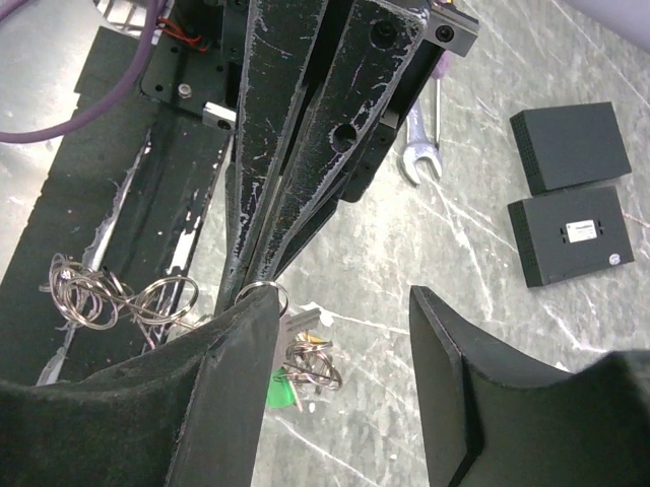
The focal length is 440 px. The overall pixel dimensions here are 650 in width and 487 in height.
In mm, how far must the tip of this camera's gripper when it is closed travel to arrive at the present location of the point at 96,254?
281

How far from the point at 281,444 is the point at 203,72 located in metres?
0.335

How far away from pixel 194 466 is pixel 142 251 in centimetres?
32.3

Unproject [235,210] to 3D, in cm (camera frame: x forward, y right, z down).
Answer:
(14.8, -2.9, -1.1)

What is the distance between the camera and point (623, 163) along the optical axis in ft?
1.766

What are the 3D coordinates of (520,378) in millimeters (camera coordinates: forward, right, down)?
(64, 30, 21)

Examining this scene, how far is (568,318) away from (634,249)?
0.159m

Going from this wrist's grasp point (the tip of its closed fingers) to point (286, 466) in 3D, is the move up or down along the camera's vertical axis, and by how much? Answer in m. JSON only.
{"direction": "down", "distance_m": 0.173}

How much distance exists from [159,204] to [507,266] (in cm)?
36.6

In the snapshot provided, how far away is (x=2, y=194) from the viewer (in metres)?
0.348

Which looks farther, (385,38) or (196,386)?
(385,38)

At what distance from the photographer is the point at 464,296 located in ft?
1.515

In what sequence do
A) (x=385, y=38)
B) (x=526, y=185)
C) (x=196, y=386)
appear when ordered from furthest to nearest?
(x=526, y=185)
(x=385, y=38)
(x=196, y=386)

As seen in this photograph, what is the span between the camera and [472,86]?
51.3cm

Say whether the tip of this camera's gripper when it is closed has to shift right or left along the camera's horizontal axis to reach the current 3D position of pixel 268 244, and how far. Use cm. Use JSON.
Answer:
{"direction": "left", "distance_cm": 2.5}

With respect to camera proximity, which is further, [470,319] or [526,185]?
[526,185]

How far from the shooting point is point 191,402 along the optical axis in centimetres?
7.6

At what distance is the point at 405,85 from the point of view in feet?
0.535

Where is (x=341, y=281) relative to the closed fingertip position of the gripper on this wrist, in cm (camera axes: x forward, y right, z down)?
(27.3, 1.0, 1.8)

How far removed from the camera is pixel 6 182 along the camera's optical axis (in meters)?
0.350

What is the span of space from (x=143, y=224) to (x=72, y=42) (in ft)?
0.537

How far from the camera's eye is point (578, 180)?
1.667 feet

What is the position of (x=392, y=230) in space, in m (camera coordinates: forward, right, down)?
(0.448, 0.070, -0.013)

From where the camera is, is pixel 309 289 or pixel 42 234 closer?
pixel 42 234

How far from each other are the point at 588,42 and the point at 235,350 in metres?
0.706

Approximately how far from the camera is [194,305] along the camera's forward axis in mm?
381

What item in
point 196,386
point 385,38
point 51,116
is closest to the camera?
point 196,386
